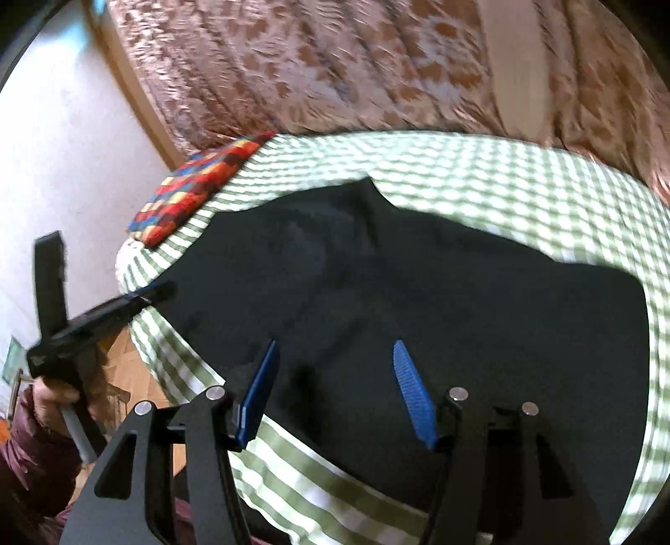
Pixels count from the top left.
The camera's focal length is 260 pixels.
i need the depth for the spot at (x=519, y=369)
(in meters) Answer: 0.131 m
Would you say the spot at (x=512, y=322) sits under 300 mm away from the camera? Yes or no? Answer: yes
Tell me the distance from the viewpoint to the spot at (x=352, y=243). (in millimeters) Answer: 259 mm
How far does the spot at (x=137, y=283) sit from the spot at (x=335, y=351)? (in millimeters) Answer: 479 mm
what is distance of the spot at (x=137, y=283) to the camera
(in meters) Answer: 0.423 m
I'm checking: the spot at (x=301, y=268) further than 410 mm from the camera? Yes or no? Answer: no
